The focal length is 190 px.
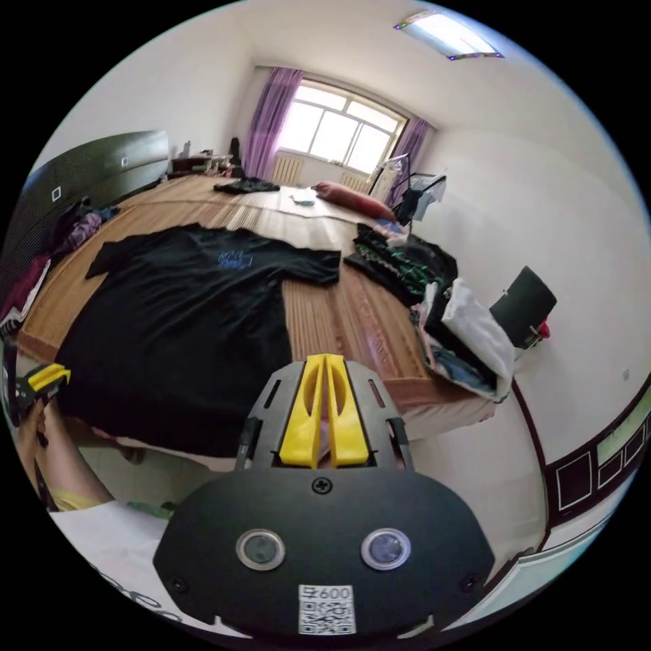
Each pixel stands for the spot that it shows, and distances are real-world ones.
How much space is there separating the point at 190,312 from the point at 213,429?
0.31 metres

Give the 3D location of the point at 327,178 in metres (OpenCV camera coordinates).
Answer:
(0.030, -4.239, 4.253)

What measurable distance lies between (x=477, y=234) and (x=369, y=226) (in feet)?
11.04

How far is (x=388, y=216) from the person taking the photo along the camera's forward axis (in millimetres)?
1778

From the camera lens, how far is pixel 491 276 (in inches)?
104.47

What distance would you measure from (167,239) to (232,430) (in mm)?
848

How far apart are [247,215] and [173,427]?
111.2cm

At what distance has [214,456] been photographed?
1.072 feet

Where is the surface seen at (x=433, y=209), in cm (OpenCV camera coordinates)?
(262.6, -301.3, 369.1)

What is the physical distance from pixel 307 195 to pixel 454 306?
169.8cm

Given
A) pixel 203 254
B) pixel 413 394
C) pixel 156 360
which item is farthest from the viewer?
pixel 203 254

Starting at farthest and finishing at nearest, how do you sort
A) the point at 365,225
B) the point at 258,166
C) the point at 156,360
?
the point at 258,166, the point at 365,225, the point at 156,360

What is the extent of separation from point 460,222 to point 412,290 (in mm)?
4045

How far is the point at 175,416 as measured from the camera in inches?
12.10

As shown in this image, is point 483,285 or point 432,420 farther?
point 483,285

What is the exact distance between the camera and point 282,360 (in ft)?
1.47

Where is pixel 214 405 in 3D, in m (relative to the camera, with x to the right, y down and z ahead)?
(-0.232, 0.149, 0.345)

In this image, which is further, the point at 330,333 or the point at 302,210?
the point at 302,210

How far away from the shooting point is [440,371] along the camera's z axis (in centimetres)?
52.3

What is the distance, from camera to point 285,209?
3.817 ft

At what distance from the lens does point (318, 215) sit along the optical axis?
1.20 meters

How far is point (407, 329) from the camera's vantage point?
0.65 m
